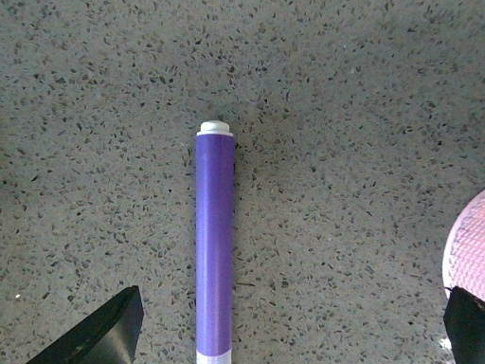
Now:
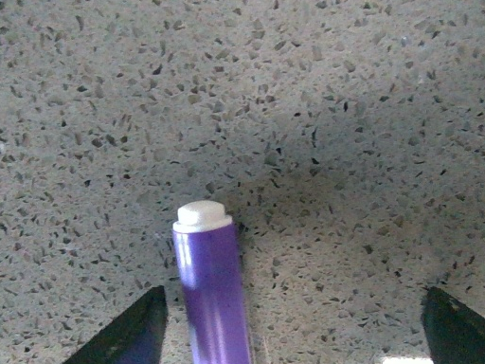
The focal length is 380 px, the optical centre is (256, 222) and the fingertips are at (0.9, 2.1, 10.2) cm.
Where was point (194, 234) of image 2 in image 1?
[209, 135]
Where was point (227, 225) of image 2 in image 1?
[230, 136]
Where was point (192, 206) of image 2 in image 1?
[210, 121]
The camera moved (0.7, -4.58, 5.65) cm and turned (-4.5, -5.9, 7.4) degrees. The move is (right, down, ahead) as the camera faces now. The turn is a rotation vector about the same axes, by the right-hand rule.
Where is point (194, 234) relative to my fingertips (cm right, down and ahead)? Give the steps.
In image 1: (209, 135)
Lens distortion: small
Without the rotation = (209, 135) rotated by (4.5, 5.9, -7.4) degrees = (235, 108)
Parallax in y = 108 − 234 = -126 px
Pixels from centre = 108 − 222 = -114 px
Depth = (focal length × move down − pixels from centre × move ahead) ÷ parallax = (380 × (-4.58) − (-114) × 5.65) ÷ (-126) = (-1740.4 − (-644.1)) ÷ (-126) = -1096.3 ÷ (-126) = 8.7 cm
Right of the camera = (x − centre x) × depth ÷ focal length = (194 − 256) × 8.7 ÷ 380 = -1.4 cm
Down from the camera = (y − centre y) × depth ÷ focal length = (234 − 222) × 8.7 ÷ 380 = 0.3 cm
From the fingertips = (right, down, depth) − fingertips = (-1.4, 0.3, 8.7) − (0.9, 2.1, 10.2) = (-2.3, -1.8, -1.5) cm
Between the fingers? no
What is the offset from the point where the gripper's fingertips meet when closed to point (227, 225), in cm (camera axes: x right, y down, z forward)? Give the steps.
In image 1: (230, 136)
Lens distortion: small
Without the rotation = (230, 136) rotated by (4.5, 5.9, -7.4) degrees = (256, 106)
Parallax in y = 106 − 225 = -119 px
Pixels from centre = 106 − 222 = -116 px
Depth = (focal length × move down − pixels from centre × move ahead) ÷ parallax = (380 × (-4.58) − (-116) × 5.65) ÷ (-119) = (-1740.4 − (-655.4)) ÷ (-119) = -1085 ÷ (-119) = 9.1 cm
Right of the camera = (x − centre x) × depth ÷ focal length = (227 − 256) × 9.1 ÷ 380 = -0.7 cm
Down from the camera = (y − centre y) × depth ÷ focal length = (225 − 222) × 9.1 ÷ 380 = 0.1 cm
From the fingertips = (right, down, depth) − fingertips = (-0.7, 0.1, 9.1) − (0.9, 2.1, 10.2) = (-1.6, -2.0, -1.1) cm
Between the fingers? no
